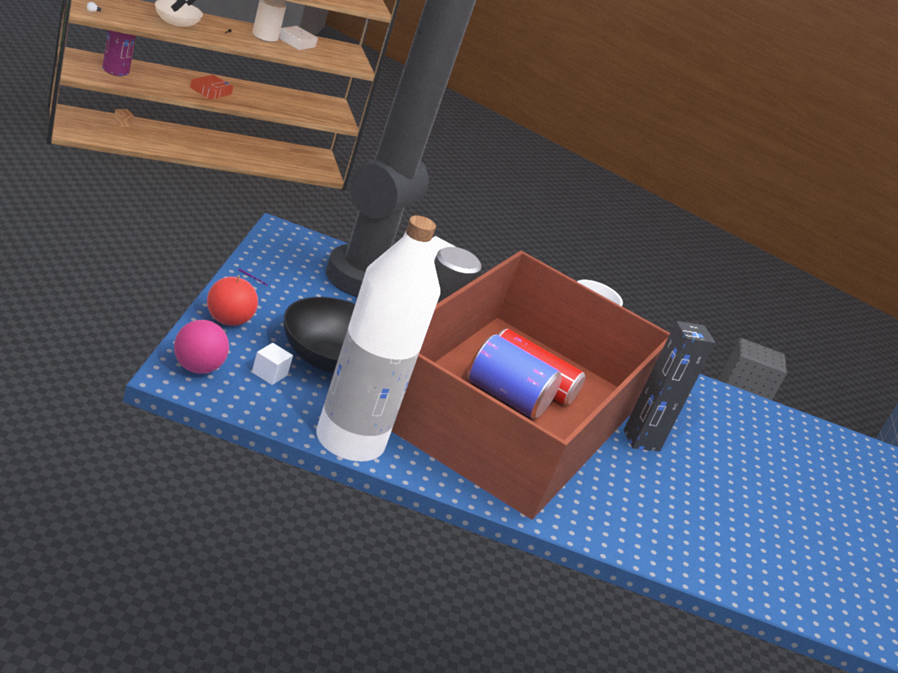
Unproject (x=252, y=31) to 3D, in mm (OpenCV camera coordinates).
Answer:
(-558, -868, 3405)

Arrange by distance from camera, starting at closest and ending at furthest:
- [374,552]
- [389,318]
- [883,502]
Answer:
[389,318], [883,502], [374,552]

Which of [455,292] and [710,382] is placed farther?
[710,382]

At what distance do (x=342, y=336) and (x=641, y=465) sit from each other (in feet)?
1.46

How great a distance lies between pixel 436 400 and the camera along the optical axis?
57.75 inches

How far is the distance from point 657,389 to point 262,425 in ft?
1.74

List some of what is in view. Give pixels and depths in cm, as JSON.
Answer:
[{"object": "block", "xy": [272, 363], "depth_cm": 151.0}, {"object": "box", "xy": [668, 386], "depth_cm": 159.8}]

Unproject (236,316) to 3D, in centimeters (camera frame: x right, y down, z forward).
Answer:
(-27.9, -2.6, 157.3)

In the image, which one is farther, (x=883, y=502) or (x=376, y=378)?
(x=883, y=502)

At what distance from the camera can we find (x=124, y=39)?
3.25 metres

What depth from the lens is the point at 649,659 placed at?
2.32 metres

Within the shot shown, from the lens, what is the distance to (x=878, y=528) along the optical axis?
1.68 meters

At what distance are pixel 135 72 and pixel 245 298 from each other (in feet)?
6.62

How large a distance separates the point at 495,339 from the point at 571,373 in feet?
0.39

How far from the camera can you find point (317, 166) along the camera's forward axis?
3632mm

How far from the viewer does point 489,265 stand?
11.373ft

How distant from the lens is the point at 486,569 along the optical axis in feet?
7.84

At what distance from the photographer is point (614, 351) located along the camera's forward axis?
1.75 m
